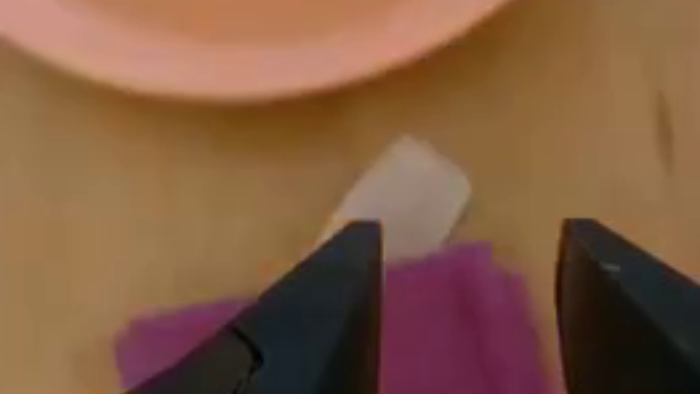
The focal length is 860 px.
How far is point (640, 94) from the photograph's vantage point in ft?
0.868

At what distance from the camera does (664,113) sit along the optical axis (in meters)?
0.263

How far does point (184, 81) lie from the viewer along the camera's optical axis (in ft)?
0.798

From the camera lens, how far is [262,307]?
80 millimetres

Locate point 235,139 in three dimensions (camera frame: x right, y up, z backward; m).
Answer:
(-0.035, 0.018, -0.271)

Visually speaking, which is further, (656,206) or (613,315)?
(656,206)

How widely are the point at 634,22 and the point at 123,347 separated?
0.602ft

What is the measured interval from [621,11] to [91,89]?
172 mm

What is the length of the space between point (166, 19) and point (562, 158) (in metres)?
0.133

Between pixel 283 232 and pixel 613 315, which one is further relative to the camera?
pixel 283 232

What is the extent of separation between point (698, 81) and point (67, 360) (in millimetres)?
210

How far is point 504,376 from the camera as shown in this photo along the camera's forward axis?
0.235m

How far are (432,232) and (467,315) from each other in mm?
27

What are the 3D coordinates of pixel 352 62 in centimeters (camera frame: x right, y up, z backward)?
(0.1, 3.9, -24.3)

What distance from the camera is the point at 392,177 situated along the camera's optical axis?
25.9cm

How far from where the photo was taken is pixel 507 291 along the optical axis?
0.782 ft

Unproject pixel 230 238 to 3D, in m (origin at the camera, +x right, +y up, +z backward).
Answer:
(-0.036, -0.012, -0.265)

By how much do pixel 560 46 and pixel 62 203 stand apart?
0.535ft

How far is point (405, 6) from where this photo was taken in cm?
26.4

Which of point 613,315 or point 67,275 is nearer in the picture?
point 613,315

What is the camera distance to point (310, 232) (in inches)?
10.37
